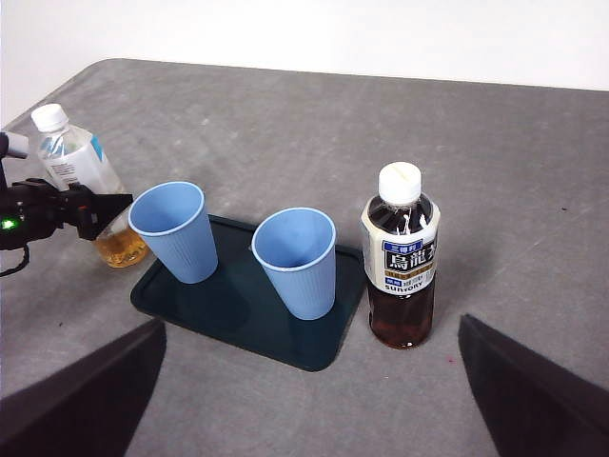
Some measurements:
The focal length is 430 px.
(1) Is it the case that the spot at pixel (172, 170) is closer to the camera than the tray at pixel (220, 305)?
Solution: no
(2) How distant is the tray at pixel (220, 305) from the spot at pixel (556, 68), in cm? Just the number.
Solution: 63
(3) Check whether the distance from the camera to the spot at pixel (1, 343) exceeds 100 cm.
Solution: no
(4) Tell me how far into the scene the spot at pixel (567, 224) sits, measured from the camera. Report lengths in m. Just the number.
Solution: 0.52
